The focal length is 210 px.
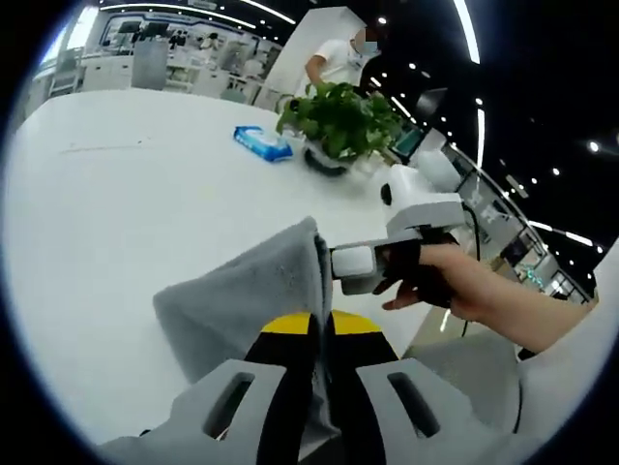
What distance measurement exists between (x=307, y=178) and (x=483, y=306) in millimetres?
500

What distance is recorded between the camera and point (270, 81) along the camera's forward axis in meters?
2.895

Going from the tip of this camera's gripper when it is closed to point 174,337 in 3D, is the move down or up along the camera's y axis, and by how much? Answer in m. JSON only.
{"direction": "down", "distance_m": 0.043}

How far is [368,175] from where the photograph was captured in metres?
0.654

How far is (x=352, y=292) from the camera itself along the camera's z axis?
0.161 metres

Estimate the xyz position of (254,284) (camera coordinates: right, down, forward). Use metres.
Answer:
(-0.040, 0.038, 0.123)

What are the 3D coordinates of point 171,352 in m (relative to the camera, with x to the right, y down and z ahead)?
(-0.136, 0.118, 0.127)

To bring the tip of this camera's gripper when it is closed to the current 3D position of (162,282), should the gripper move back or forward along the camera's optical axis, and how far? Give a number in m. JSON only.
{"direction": "forward", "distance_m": 0.046}

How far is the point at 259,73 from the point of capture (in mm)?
2383

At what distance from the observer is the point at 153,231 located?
204 mm

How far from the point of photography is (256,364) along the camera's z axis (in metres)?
0.061

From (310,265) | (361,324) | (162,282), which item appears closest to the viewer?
(361,324)

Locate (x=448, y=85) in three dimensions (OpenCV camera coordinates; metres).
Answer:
(2.782, -2.966, 2.932)

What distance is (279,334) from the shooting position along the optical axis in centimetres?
8.4

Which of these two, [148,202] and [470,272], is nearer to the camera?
[470,272]

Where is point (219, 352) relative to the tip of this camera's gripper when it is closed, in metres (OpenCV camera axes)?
(-0.075, 0.050, 0.001)

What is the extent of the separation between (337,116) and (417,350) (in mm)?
578

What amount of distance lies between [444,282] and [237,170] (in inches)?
16.56

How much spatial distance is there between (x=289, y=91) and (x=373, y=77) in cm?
279.1

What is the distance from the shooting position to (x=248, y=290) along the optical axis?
12.3 centimetres

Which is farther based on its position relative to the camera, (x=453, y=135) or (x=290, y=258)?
(x=453, y=135)

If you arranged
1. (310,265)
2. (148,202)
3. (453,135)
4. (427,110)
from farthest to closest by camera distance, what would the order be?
(453,135) > (427,110) > (148,202) > (310,265)

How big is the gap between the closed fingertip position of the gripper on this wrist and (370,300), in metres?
0.230

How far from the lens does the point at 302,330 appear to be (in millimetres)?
87

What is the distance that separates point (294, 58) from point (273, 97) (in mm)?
816

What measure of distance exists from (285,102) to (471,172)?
19.056ft

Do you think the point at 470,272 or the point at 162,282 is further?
the point at 162,282
